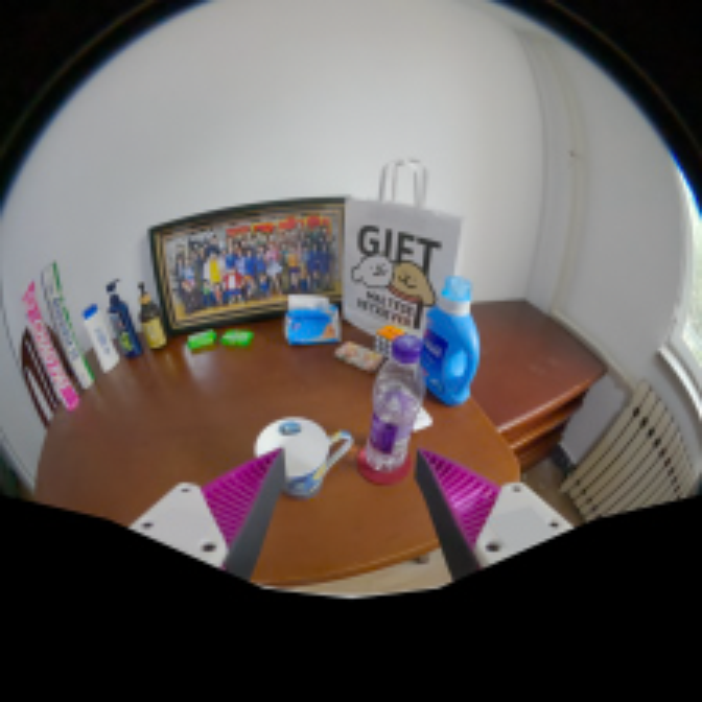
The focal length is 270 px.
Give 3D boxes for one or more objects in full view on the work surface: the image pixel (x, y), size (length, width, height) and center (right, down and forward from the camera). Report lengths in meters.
1. white mug: [308, 462]; [0.113, 0.088, 0.106]; [-0.065, 0.163, 0.354] m

